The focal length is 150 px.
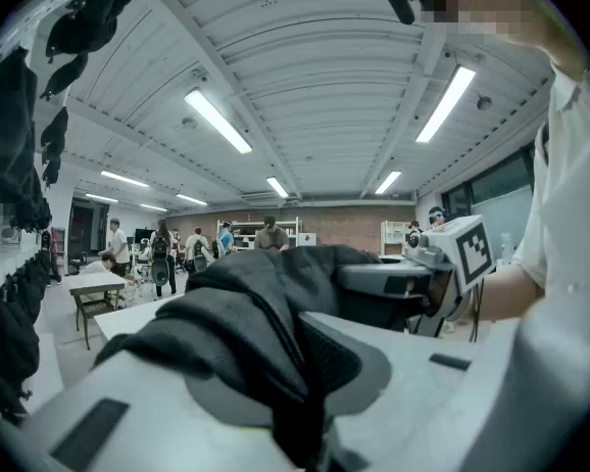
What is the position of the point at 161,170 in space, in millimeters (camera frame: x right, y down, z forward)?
(-3194, -1614, 2800)

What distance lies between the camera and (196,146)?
7.399 ft

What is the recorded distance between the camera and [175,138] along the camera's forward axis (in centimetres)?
191.3

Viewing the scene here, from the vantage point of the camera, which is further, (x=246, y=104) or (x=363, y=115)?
(x=363, y=115)

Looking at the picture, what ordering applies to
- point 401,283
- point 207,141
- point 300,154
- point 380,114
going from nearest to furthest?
point 401,283 → point 380,114 → point 207,141 → point 300,154

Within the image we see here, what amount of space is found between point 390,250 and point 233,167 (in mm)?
4943

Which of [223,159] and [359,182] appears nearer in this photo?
[223,159]

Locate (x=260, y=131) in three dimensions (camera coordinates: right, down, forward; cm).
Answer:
(-44.7, -142.1, 181.3)

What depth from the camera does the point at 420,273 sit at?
0.475 ft

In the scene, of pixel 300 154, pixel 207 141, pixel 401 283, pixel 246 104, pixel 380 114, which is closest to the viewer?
pixel 401 283

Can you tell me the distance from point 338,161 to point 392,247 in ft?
10.38

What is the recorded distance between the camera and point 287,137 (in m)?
2.25

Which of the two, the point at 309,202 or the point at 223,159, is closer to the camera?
the point at 223,159

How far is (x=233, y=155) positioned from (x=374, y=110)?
252.6cm

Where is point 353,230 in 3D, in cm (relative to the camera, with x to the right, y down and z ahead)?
(185.1, -17.8, 470.2)

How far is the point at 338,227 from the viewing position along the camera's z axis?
4767 mm

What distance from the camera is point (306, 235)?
4443 mm

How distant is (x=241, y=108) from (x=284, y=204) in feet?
11.43

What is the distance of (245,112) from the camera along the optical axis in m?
1.46

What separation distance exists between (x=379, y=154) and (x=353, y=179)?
1230 mm

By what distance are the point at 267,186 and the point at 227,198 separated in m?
1.50

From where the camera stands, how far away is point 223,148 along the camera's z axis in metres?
2.43

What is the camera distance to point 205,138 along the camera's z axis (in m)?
2.08
